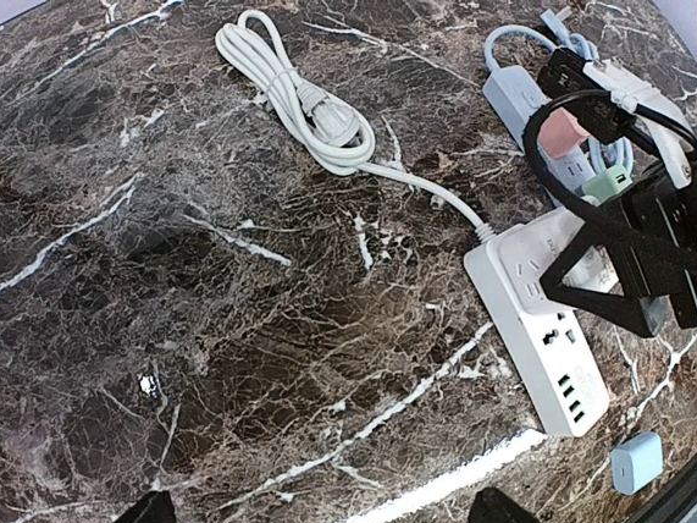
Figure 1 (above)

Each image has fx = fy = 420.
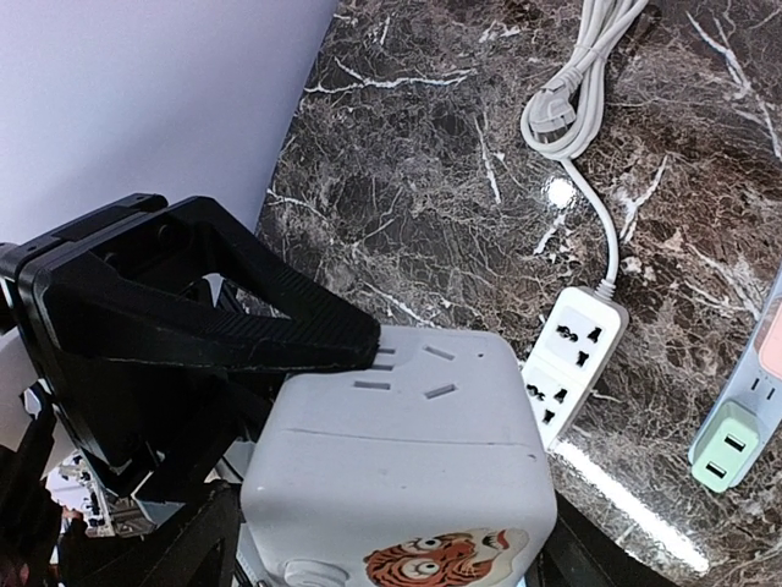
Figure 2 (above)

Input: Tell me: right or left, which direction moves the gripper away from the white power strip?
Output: Left.
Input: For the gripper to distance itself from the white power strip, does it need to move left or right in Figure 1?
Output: Left.
